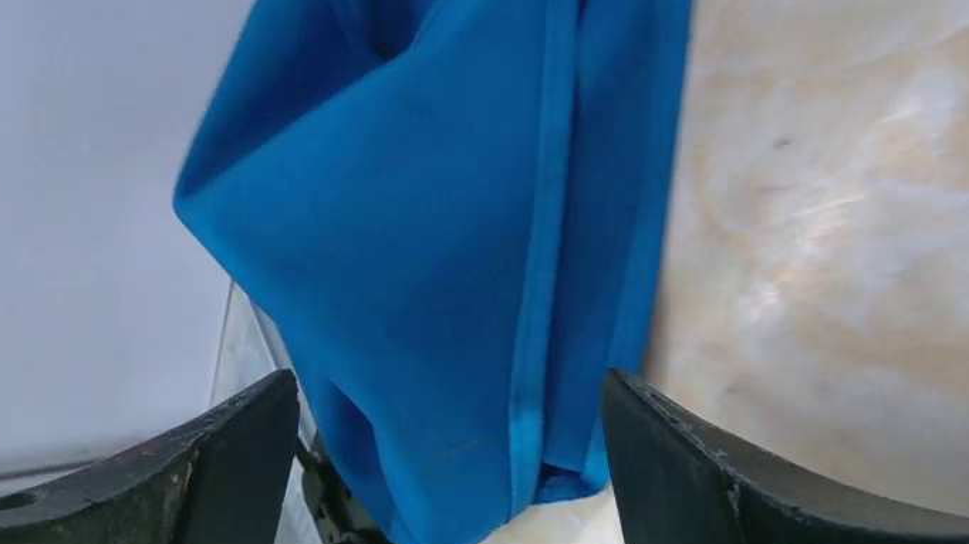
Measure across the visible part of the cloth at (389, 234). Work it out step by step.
Real size ≈ 15.1 cm
Edges: (175, 207), (657, 268)
Apparent size = √((657 − 175)² + (268 − 207)²) = 486 px
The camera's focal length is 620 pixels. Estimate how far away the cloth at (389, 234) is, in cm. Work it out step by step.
Distance = focal length × real size / apparent size = 620 × 15.1 / 486 = 19.3 cm
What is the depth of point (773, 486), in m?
0.08
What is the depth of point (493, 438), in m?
0.18
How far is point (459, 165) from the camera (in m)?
0.18
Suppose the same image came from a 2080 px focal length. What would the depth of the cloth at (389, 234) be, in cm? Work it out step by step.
Distance = focal length × real size / apparent size = 2080 × 15.1 / 486 = 64.6 cm
